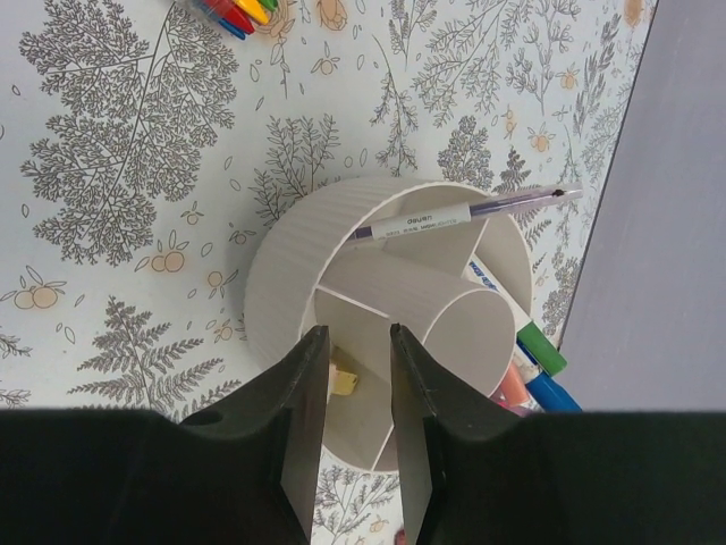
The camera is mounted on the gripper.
How far back from the lens is the spot at pixel (700, 315)? Report lengths in cm. Reply in plain English. -> It's about 38.1 centimeters away.
whats closer to the camera the spot at pixel (406, 369) or the spot at pixel (235, 52)
Reply in plain English. -> The spot at pixel (406, 369) sits closer.
the spot at pixel (47, 41) further than 13 centimeters from cam
Answer yes or no. -> yes
